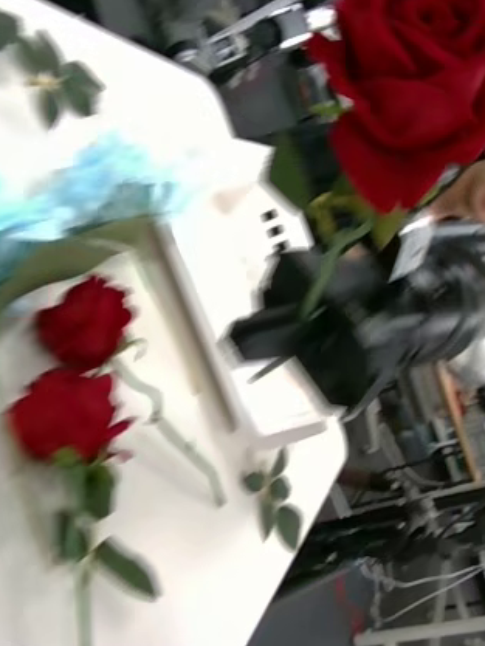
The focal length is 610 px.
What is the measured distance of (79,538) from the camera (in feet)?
1.436

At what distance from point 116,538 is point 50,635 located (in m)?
0.104

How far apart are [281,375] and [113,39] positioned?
51.3 cm

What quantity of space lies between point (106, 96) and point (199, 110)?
0.286 metres

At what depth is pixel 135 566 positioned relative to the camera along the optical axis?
17.10 inches

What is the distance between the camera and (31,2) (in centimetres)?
67.4

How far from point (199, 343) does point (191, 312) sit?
0.040m

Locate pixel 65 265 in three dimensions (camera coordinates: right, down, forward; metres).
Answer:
(-0.128, -0.041, 0.453)

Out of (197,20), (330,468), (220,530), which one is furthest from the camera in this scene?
(197,20)

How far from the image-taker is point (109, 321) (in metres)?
0.502

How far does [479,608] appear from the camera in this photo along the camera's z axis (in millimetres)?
3877

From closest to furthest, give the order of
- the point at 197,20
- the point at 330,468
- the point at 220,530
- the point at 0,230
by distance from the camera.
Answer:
1. the point at 0,230
2. the point at 220,530
3. the point at 330,468
4. the point at 197,20

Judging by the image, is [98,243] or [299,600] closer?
[98,243]

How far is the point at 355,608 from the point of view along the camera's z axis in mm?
2753

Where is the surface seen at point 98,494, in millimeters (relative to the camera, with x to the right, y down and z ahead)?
(-107, 128, 447)

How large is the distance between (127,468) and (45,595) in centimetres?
14.5

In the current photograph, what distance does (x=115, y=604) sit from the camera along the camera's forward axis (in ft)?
1.562

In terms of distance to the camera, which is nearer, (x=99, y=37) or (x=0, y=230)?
(x=0, y=230)

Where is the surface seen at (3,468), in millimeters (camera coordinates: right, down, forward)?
(-169, 104, 431)

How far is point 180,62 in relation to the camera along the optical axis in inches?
92.15

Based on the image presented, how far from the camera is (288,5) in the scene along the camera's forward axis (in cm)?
209.6

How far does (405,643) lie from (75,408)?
321.2 centimetres

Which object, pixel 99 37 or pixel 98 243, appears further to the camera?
pixel 99 37
